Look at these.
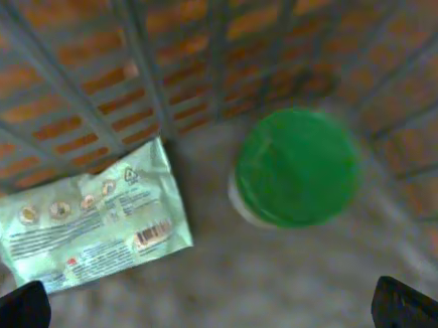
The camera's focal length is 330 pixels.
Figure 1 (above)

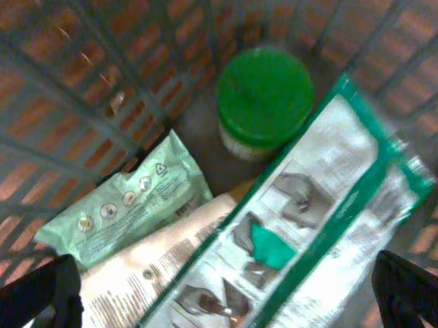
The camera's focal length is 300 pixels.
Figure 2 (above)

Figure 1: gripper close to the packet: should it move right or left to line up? left
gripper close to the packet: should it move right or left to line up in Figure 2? left
